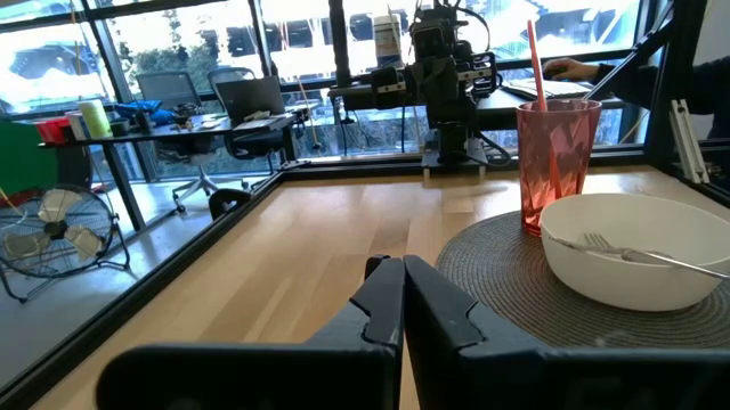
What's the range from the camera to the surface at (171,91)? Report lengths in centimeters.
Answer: 350.9 centimeters
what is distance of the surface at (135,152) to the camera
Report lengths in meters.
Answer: 4.040 meters
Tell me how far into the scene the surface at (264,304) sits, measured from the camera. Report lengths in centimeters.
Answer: 41.2 centimeters
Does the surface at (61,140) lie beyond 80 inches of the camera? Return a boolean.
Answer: true
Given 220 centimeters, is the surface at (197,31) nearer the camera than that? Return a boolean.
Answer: false
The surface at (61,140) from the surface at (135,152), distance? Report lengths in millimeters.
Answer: 1265 millimeters
